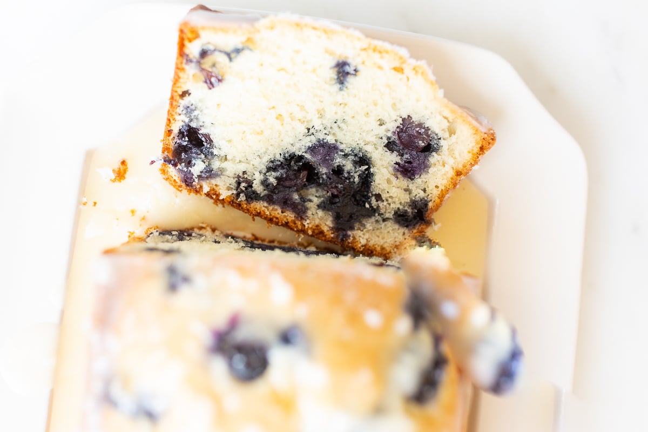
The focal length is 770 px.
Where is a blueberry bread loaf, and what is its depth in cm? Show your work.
Pixel: (314, 130)
Edges: (174, 81), (459, 179)
Size in the image = sqrt((459 - 174)^2 + (179 - 81)^2) = 301 px
Real size ≈ 9.6 cm
Distance = focal length * real size / size in the image = 770 * 9.6 / 301 = 24.6 cm
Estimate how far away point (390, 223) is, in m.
0.262
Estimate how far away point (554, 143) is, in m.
0.259
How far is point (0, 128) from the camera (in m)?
0.260
